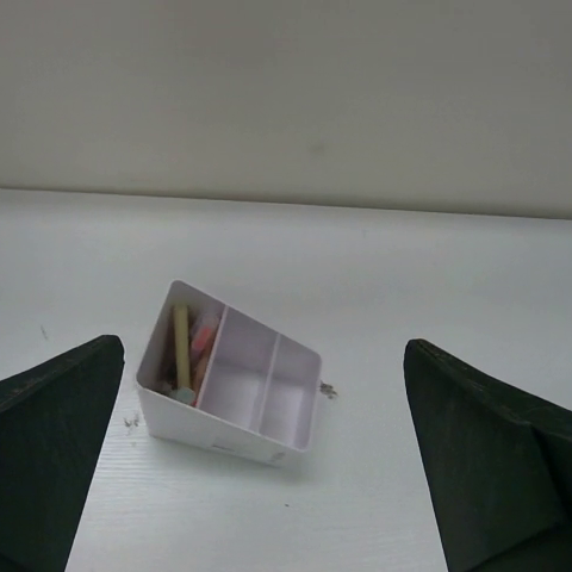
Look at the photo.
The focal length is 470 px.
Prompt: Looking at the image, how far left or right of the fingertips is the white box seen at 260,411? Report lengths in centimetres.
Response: Best guess: 1.2 cm to the left.

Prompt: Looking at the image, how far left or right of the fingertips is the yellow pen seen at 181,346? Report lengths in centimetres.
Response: Best guess: 7.7 cm to the left.

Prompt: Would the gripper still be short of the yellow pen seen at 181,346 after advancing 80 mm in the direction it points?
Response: Yep.

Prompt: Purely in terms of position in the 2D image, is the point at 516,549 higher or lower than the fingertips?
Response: The point at 516,549 is lower in the 2D image.

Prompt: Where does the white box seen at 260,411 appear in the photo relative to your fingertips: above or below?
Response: In the photo, the white box seen at 260,411 is below the fingertips.

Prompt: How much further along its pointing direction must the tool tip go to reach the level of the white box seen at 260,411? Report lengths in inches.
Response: About 4.5 in, forward only.

